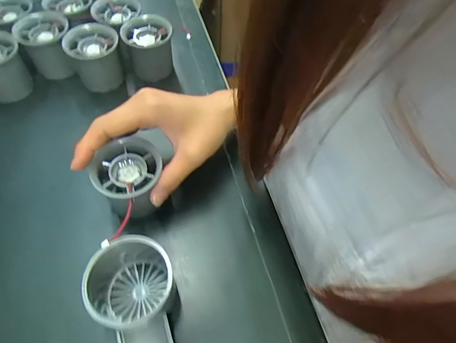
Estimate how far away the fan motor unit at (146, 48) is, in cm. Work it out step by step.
Opposite edges: (147, 14), (147, 82)
Actual size ≈ 8.0 cm
Apparent size = 82 - 14 = 68 px
Focal length ≈ 310 px
Distance = focal length × actual size / apparent size = 310 × 8.0 / 68 = 36.5 cm
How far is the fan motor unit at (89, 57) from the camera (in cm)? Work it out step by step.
Opposite edges: (93, 22), (93, 92)
Actual size ≈ 7.8 cm
Apparent size = 92 - 22 = 70 px
Distance = focal length × actual size / apparent size = 310 × 7.8 / 70 = 34.5 cm
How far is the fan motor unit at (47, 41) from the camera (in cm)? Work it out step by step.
Opposite edges: (49, 10), (49, 79)
Actual size ≈ 7.9 cm
Apparent size = 79 - 10 = 69 px
Distance = focal length × actual size / apparent size = 310 × 7.9 / 69 = 35.5 cm
